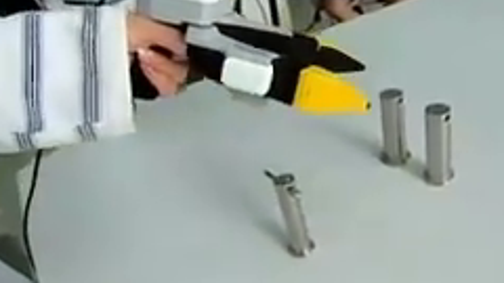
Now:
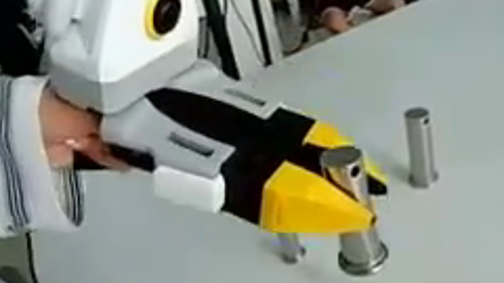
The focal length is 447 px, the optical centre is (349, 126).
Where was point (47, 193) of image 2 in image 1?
moved
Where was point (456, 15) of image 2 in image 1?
[476, 7]
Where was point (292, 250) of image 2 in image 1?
[300, 244]
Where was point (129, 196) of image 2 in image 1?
[133, 172]
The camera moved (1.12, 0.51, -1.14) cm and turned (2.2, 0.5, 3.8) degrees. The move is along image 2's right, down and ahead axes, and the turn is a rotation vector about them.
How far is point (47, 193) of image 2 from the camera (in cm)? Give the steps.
Match in image 1: it moved, so can't triangulate
Depth: about 21.1 cm
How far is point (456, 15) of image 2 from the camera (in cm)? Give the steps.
Match in image 1: (476, 7)
Lens distortion: too large to triangulate
Depth: about 82.3 cm
